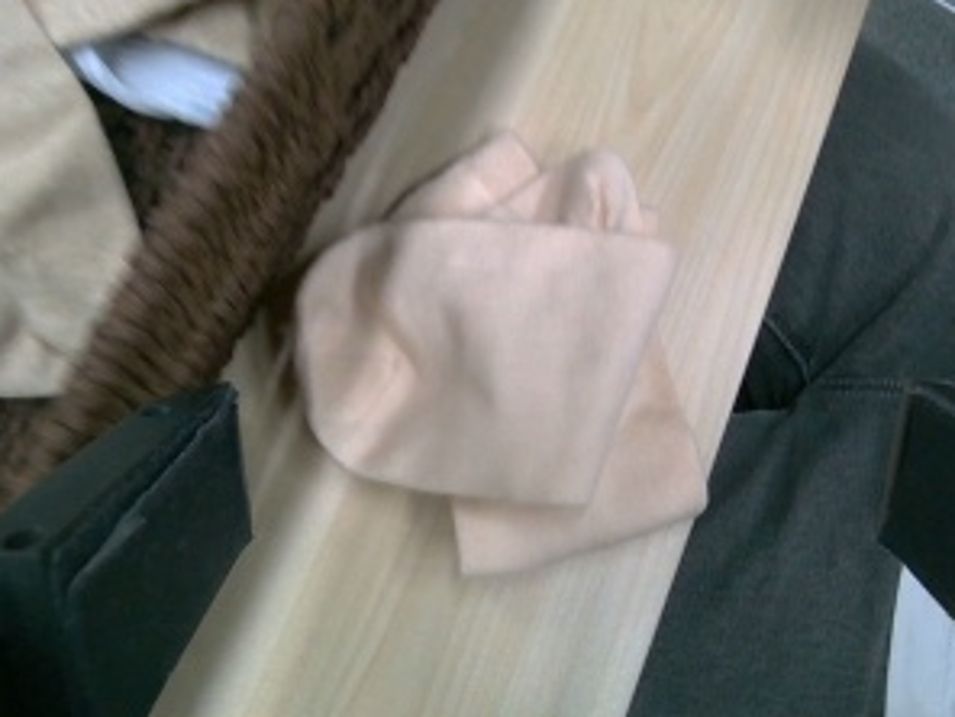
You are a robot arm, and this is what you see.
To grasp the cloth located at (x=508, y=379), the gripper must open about 103 millimetres.
